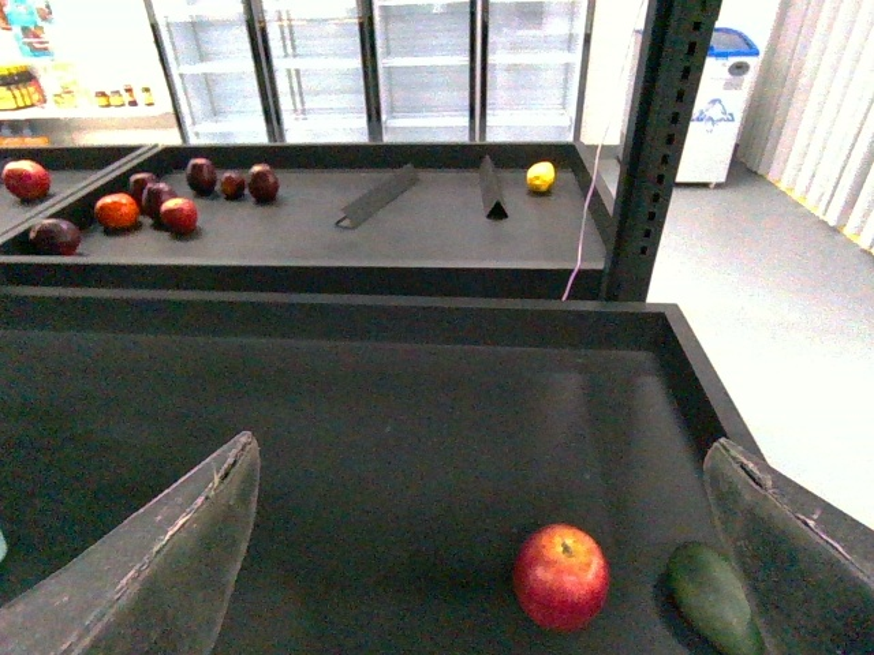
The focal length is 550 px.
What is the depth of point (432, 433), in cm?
67.4
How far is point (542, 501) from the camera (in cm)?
58.3
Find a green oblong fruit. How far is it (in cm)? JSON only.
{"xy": [714, 598], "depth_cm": 44.4}
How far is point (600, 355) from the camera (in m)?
0.800
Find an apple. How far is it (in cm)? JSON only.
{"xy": [559, 577], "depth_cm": 44.6}
